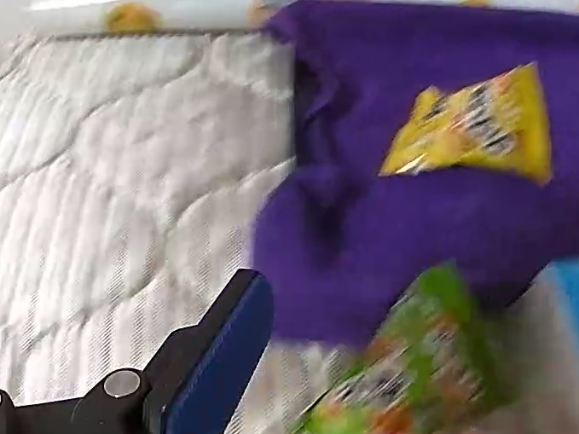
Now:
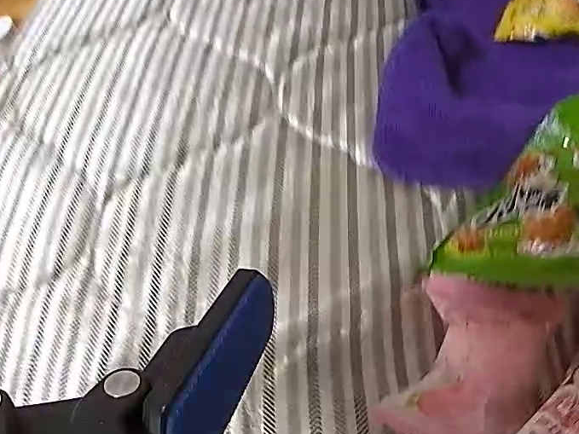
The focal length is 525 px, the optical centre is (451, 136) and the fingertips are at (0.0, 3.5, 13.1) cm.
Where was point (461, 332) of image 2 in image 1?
out of view
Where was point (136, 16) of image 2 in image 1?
[48, 154]
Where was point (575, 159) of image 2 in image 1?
[427, 342]
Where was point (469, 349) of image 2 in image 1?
out of view
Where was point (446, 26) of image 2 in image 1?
[319, 180]
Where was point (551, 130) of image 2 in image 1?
[409, 306]
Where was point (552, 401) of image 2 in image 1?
out of view
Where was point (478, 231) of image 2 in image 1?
[339, 404]
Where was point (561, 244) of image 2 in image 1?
out of view
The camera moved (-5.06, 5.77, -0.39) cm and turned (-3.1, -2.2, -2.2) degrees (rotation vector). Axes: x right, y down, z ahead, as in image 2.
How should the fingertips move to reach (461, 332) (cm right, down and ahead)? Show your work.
In image 1: out of view, so can't triangulate
Depth by eye: about 17.0 cm
Right of the camera: about 0.3 cm
Down from the camera: about 6.7 cm
Offset = (right, down, depth) - fingertips = (0.3, 6.7, 17.0) - (0.0, 3.5, 13.1) = (0.3, 3.2, 3.9) cm
Between the fingers? no
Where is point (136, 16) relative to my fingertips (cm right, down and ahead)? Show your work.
In image 1: (48, 154)
Lens distortion: too large to triangulate
Depth by eye: about 25.8 cm
Right of the camera: about -18.2 cm
Down from the camera: about -6.9 cm
Offset = (right, down, depth) - fingertips = (-18.2, -6.9, 25.8) - (0.0, 3.5, 13.1) = (-18.2, -10.4, 12.7) cm
Between the fingers? no
